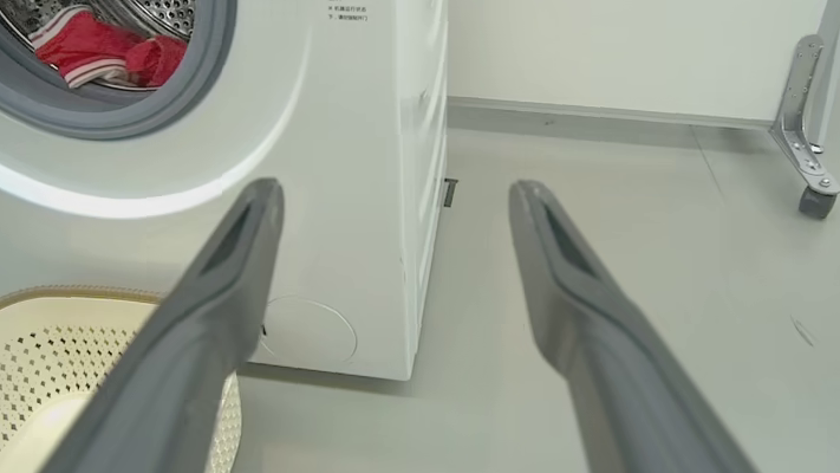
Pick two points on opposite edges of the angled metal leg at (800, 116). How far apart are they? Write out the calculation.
Real size ≈ 25.5 cm
Endpoints: (794, 53), (811, 216)
Size in the image = √((811 − 794)² + (216 − 53)²) = 164 px
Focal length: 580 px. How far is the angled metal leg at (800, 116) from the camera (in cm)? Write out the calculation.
Distance from the camera = focal length × real size ÷ size in the image = 580 × 25.5 ÷ 164 = 90.2 cm
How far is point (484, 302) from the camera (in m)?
0.747
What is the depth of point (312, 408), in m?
0.624
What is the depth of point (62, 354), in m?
0.613
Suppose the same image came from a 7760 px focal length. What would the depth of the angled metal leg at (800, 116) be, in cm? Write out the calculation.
Distance from the camera = focal length × real size ÷ size in the image = 7760 × 25.5 ÷ 164 = 1206.6 cm
